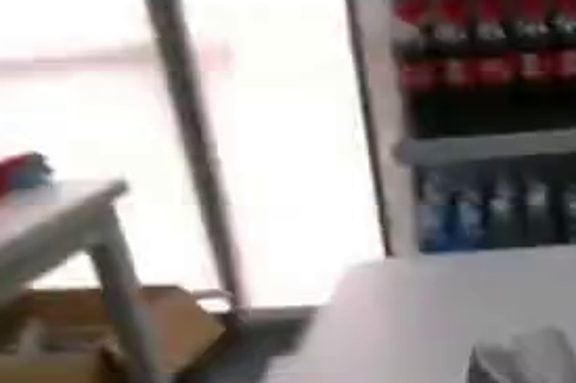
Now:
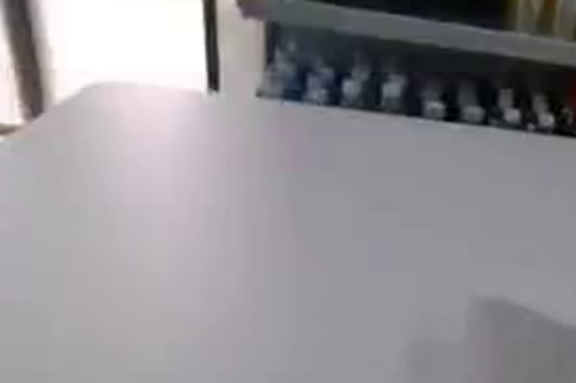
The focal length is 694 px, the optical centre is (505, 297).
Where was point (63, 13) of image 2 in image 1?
[242, 188]
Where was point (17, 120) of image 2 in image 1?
[215, 285]
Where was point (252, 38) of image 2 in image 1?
[405, 181]
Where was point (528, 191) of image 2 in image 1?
out of view
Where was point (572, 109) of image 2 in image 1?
out of view
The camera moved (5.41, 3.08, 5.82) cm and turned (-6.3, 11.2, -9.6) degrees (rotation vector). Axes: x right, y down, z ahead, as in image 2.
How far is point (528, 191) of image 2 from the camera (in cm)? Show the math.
Same point in image 1: out of view, so can't triangulate
Depth ≈ 44.6 cm
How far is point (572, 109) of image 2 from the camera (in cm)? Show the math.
Same point in image 1: out of view, so can't triangulate
Depth ≈ 134.3 cm
